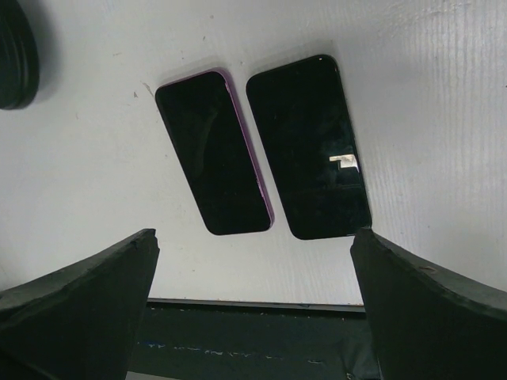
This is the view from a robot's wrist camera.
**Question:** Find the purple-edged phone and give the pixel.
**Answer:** 212,150

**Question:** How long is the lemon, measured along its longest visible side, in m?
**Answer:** I can't answer that: there isn't a lemon in the photo.

